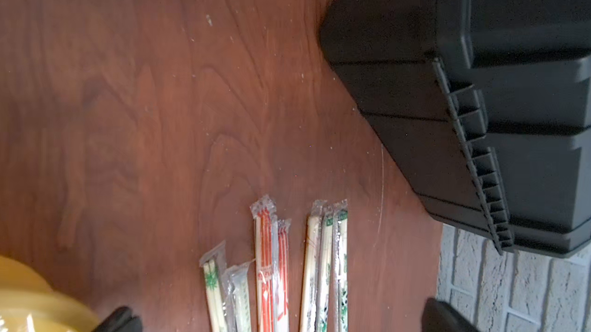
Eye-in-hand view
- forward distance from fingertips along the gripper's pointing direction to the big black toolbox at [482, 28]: 4 in
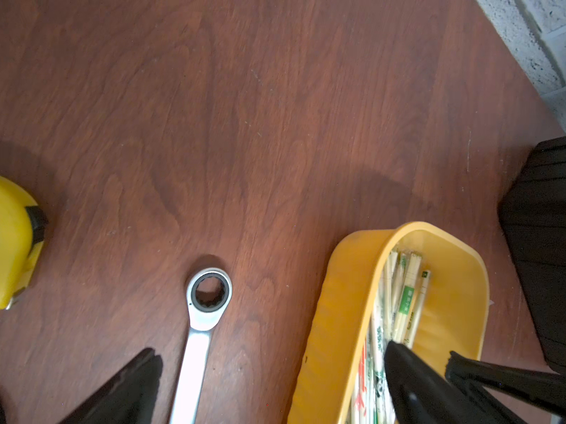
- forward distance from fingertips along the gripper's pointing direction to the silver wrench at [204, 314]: 2 in
